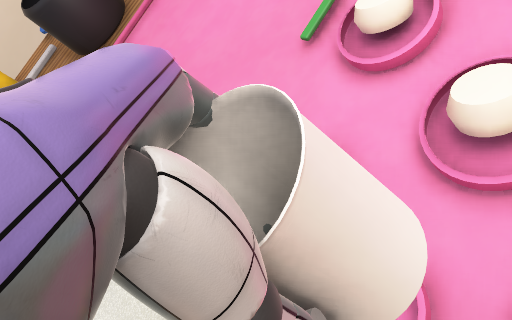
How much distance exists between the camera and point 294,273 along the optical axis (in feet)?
0.429

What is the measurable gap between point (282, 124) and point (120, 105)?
0.077m

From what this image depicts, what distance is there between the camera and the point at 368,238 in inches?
5.68

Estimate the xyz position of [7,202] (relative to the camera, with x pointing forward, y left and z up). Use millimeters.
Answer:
(62, 33, -6)

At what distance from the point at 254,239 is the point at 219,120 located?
0.064 m

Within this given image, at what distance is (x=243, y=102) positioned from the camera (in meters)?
0.155

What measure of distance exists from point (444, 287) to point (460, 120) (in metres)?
0.136

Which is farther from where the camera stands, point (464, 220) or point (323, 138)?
point (464, 220)

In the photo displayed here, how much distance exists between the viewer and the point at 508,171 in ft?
1.257

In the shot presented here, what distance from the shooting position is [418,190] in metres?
0.424

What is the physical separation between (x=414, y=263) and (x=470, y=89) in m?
0.268

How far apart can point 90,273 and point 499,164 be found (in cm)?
39.2

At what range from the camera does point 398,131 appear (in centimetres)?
46.4

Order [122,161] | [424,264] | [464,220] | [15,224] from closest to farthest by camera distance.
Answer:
[15,224] < [122,161] < [424,264] < [464,220]

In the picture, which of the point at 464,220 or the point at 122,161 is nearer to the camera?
the point at 122,161

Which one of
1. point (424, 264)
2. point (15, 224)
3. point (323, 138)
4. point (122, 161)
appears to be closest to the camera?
point (15, 224)

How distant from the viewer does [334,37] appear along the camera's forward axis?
578mm

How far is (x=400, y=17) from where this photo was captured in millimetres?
492

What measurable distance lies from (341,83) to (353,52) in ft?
0.132

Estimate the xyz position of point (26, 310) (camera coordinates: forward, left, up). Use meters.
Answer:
(0.060, 0.029, -0.019)

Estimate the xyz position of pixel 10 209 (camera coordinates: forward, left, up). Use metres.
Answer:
(0.062, 0.032, -0.007)

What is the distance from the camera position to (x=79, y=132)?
78mm

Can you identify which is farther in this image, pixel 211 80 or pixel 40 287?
pixel 211 80
